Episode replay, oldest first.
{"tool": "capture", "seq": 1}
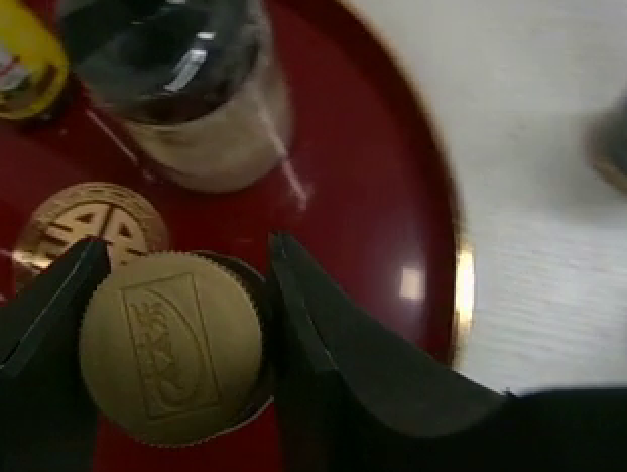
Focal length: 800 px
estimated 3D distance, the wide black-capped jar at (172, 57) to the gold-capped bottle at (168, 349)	131 millimetres
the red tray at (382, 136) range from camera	330 millimetres
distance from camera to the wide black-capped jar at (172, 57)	225 millimetres
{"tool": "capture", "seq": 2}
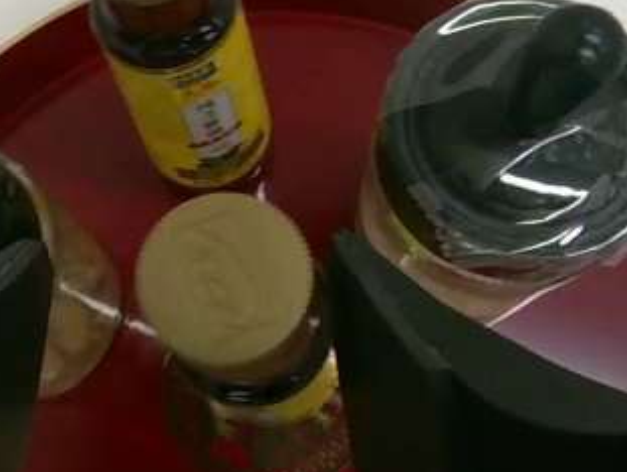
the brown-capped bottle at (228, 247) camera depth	125 millimetres
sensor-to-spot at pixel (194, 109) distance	210 millimetres
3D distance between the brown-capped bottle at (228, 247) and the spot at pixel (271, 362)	19 millimetres
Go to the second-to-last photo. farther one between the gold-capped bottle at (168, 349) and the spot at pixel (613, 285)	the spot at pixel (613, 285)
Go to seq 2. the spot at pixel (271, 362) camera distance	128 millimetres
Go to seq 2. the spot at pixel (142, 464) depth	265 millimetres
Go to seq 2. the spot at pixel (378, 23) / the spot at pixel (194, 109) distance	114 millimetres
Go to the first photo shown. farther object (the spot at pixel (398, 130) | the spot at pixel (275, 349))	the spot at pixel (398, 130)
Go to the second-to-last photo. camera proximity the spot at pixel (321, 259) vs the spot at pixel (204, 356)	the spot at pixel (204, 356)
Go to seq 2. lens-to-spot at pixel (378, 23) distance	299 millimetres
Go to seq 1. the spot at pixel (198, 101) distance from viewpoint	235 millimetres
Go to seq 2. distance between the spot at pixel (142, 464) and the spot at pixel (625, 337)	163 millimetres
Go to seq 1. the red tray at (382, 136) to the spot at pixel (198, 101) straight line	113 millimetres
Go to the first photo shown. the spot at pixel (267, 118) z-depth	286 millimetres
